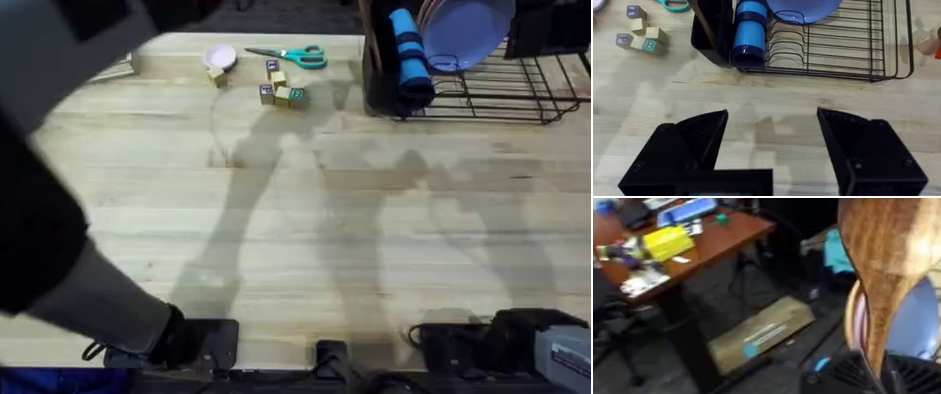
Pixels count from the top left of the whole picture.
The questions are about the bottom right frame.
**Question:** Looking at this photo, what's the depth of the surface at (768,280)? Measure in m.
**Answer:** About 2.686m.

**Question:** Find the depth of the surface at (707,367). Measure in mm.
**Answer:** About 1674mm.

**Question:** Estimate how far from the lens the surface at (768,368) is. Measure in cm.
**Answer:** About 186.3cm.

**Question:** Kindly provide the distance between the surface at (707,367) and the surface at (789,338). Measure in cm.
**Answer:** About 54.5cm.

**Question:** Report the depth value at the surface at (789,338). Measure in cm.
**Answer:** About 202.3cm.

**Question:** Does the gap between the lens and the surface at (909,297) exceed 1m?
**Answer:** No.

